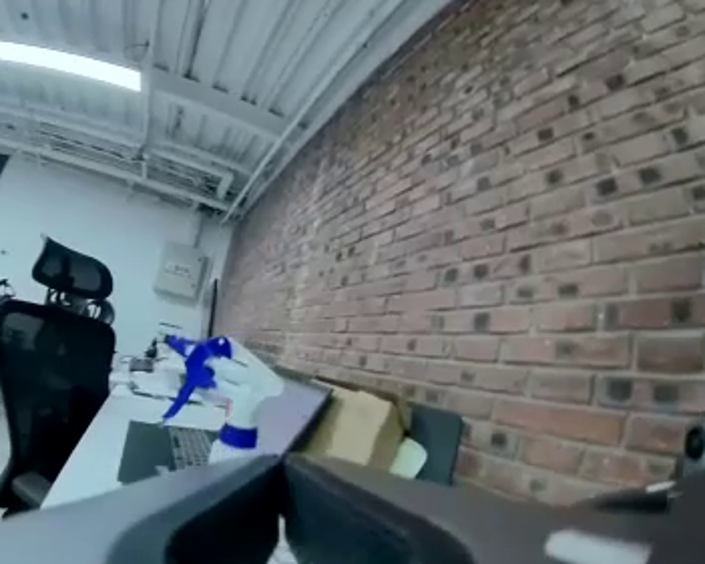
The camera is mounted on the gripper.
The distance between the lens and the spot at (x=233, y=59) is one hundred seventy-one centimetres.
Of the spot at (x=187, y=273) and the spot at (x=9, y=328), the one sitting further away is the spot at (x=187, y=273).
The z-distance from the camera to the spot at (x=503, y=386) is fifty-seven centimetres.
